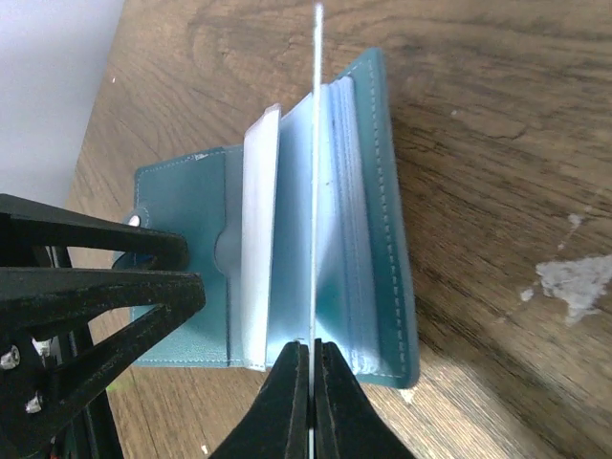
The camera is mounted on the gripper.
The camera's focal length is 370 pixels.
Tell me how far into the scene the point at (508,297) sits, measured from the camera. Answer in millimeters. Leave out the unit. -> 100
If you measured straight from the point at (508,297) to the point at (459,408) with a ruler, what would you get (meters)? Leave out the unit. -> 0.035
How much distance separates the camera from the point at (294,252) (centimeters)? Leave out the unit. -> 13.2
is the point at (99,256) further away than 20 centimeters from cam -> Yes
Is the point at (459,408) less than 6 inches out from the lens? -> Yes
